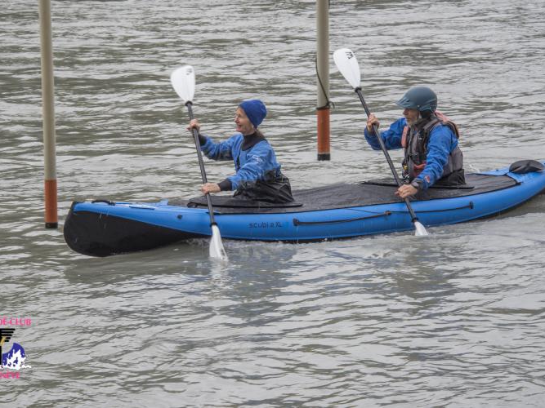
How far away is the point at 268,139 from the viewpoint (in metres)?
23.2

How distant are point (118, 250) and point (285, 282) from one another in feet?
5.50

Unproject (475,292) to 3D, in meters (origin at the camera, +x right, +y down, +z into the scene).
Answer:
(1.27, 0.55, 13.66)

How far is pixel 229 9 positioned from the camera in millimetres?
46375

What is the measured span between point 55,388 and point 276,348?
1440 millimetres

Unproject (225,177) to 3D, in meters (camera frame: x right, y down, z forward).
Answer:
(-0.44, -0.25, 20.22)

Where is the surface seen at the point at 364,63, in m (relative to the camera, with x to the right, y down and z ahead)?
(1.35, -2.06, 31.92)

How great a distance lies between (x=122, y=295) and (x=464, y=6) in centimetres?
3191

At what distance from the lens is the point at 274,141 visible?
75.7 feet

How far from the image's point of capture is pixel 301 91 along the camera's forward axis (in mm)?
28406

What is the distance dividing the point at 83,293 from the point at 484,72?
1695 cm

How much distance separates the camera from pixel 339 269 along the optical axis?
1468cm

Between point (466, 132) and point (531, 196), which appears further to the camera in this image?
point (466, 132)

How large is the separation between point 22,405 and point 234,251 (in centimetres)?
483

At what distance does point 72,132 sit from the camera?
79.6 feet

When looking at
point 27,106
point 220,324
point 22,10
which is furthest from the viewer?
point 22,10

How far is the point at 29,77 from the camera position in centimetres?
3078

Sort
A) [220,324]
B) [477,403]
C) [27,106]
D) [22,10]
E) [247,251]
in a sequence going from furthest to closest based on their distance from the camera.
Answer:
[22,10] > [27,106] > [247,251] > [220,324] > [477,403]

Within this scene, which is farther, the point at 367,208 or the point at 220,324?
the point at 367,208

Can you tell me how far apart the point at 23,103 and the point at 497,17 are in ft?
51.3

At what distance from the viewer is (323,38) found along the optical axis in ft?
66.9

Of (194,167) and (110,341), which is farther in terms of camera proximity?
(194,167)

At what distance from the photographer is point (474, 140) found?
22.6 metres
